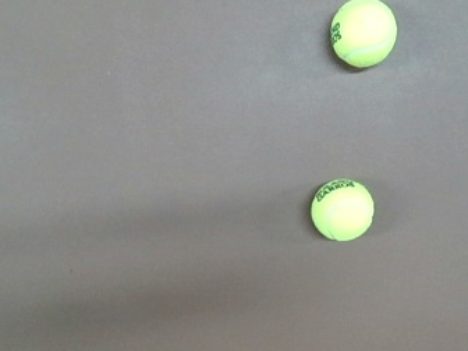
[request] how wide would u say the ball at (362, 28) is
Report lengths in centimetres. Return JSON.
[reply] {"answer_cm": 6.6}
[request] Can you tell how far the ball at (362, 28) is from the camera? Report lengths in centimetres. Return JSON.
[reply] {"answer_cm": 53.5}
